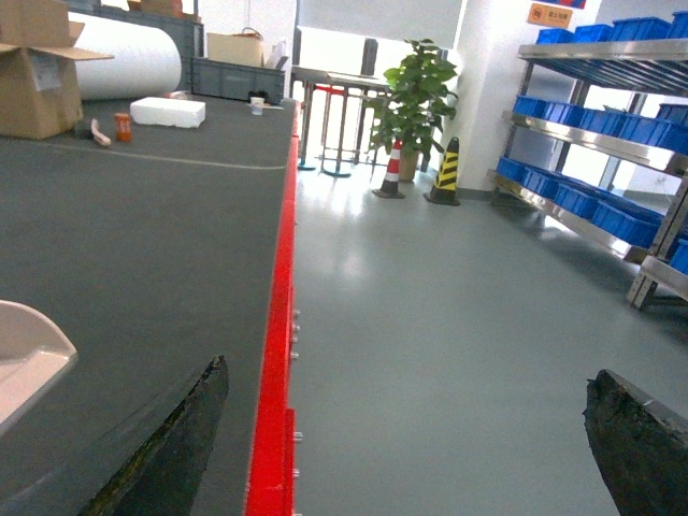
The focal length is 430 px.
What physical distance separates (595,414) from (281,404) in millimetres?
393

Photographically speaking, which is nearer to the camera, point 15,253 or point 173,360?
point 173,360

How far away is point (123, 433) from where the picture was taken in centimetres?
6.9

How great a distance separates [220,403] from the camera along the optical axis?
9.7 centimetres

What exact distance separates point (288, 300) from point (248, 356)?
0.428ft

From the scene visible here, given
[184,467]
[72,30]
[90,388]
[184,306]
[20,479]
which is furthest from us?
[72,30]

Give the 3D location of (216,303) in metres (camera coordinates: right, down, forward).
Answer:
(-0.196, 0.053, 0.623)

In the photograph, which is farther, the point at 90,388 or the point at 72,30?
the point at 72,30

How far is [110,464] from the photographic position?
64mm

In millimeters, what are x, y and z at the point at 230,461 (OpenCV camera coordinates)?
(-107, 172, 378)

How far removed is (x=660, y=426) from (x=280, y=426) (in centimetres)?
38.8

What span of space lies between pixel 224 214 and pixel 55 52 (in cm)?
73.8

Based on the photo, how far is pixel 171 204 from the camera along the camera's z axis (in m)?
0.949

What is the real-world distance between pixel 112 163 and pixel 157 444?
1.290m

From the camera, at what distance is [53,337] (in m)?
0.246

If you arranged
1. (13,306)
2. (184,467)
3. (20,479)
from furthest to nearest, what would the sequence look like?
(20,479) → (13,306) → (184,467)

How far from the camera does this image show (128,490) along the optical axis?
0.065 m

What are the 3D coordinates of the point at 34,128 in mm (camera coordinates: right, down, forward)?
(-933, -408, 1260)

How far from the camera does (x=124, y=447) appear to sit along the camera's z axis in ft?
0.219

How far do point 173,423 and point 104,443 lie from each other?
0.012 meters

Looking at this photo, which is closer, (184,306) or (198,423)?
(198,423)

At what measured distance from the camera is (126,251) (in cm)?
72.9

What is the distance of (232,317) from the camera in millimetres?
597
